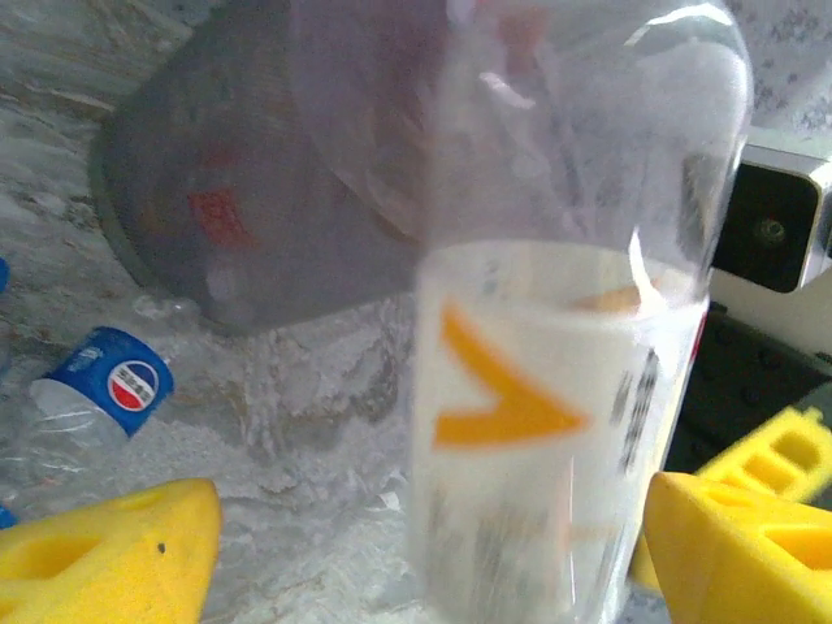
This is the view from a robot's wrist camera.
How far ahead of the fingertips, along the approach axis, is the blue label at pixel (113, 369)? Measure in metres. 0.157 m
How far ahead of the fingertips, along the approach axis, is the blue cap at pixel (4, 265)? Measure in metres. 0.167 m
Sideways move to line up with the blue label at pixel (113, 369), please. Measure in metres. Left 0.166 m
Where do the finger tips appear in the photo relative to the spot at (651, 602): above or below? Above
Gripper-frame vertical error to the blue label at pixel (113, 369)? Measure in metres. Down 0.070 m
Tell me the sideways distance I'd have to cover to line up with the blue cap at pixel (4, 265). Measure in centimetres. Left 21.3 cm
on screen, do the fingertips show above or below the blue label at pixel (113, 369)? Below
